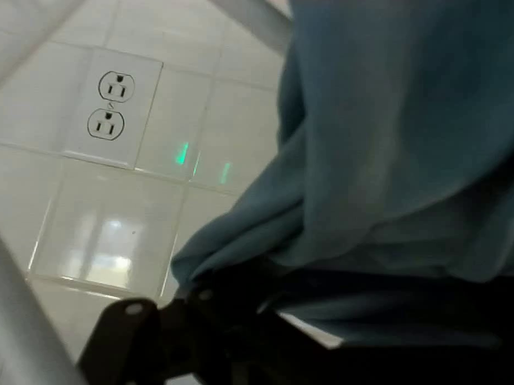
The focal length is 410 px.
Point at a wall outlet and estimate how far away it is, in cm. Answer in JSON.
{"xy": [106, 126], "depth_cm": 38.7}
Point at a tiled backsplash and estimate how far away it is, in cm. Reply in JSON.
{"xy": [94, 221], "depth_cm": 37.6}
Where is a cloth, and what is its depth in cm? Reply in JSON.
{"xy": [445, 175], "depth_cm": 8.8}
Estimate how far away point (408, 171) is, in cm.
9.0
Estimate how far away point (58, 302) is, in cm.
36.4
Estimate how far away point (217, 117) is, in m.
0.398
